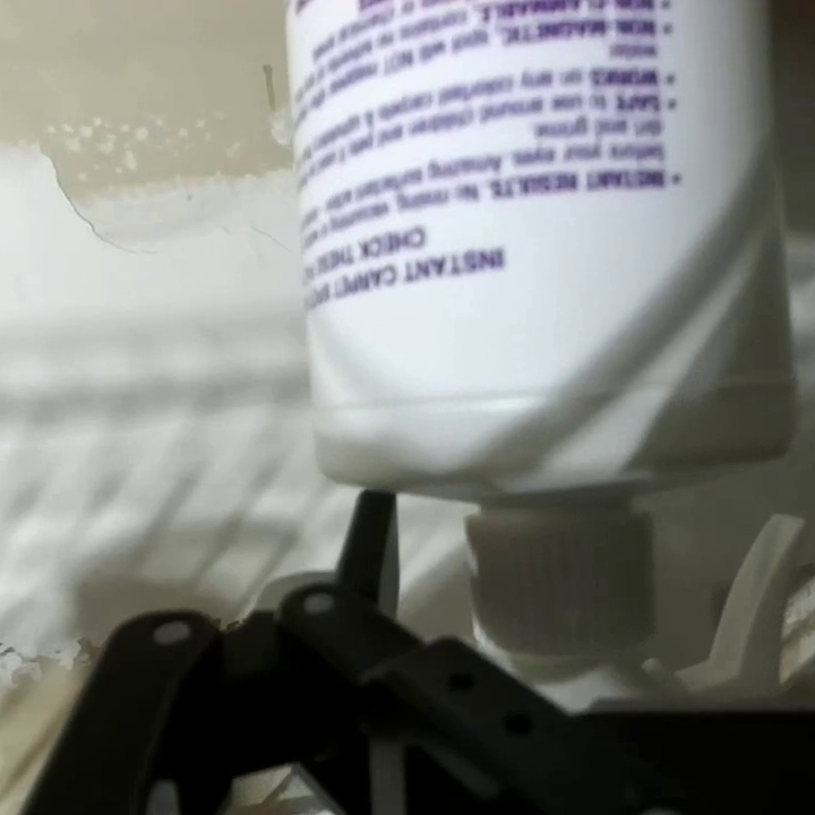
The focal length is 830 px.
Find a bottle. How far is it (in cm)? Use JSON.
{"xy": [546, 298], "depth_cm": 10.3}
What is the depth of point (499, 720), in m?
0.085
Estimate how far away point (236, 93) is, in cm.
35.9
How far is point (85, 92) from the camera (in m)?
0.352
